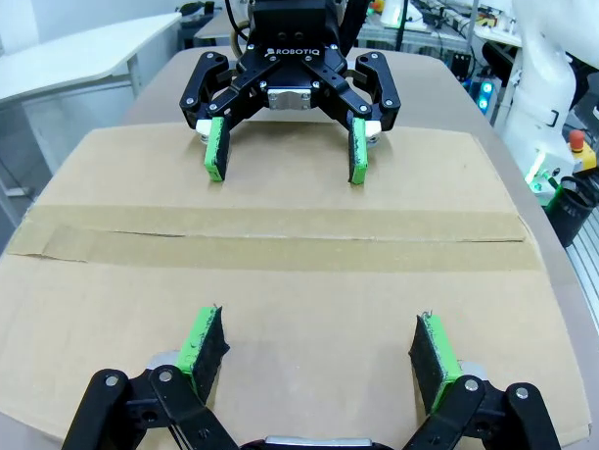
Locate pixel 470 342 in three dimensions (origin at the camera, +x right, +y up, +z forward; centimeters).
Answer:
(8.0, -5.4, 14.5)

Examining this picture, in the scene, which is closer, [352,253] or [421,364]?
[421,364]

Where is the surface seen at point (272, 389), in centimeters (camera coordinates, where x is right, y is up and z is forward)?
(-1.1, -6.7, 13.3)

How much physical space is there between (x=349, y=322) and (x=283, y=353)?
1.33 inches

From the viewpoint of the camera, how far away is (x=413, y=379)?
13.4 cm

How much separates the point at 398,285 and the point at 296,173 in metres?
0.111

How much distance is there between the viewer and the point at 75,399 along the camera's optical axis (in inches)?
4.89

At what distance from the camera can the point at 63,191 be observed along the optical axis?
23.0 cm

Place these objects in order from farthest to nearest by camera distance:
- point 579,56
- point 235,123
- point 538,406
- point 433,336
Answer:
point 579,56
point 235,123
point 433,336
point 538,406

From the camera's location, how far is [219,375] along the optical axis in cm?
13.8

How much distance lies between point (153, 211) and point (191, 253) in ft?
0.159

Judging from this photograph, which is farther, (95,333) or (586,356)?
(586,356)

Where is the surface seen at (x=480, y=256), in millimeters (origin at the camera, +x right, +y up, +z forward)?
(102, -17, 182)

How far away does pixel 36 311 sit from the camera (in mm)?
156

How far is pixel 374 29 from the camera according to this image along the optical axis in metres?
1.607

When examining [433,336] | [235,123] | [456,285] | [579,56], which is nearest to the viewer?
[433,336]

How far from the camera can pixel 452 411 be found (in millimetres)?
85

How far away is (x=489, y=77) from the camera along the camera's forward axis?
2157 millimetres

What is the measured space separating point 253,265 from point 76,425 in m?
0.119

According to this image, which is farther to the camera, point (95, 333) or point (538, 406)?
point (95, 333)

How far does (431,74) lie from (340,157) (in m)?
0.512

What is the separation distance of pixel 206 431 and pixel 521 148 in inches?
27.52

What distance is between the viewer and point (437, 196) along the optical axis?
0.717ft
